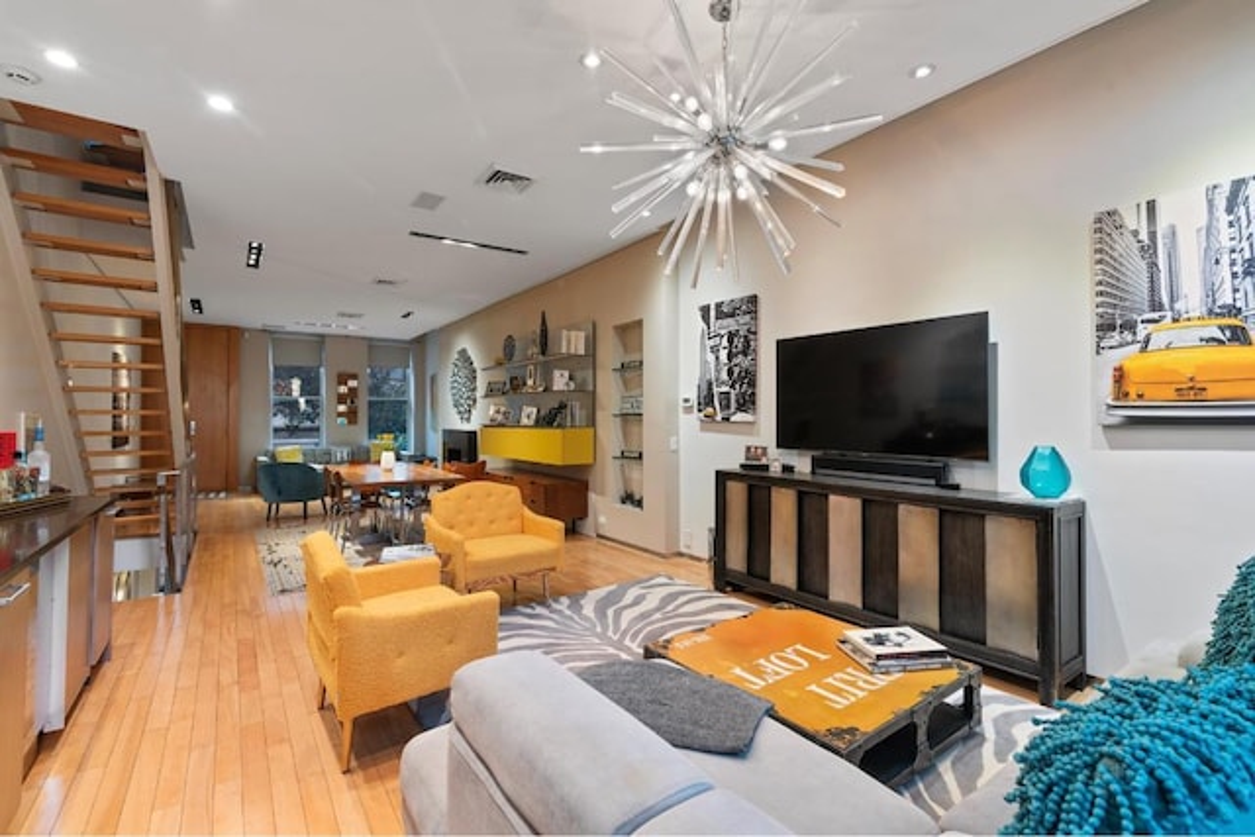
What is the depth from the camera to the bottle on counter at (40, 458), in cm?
290.6
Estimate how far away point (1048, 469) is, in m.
2.88
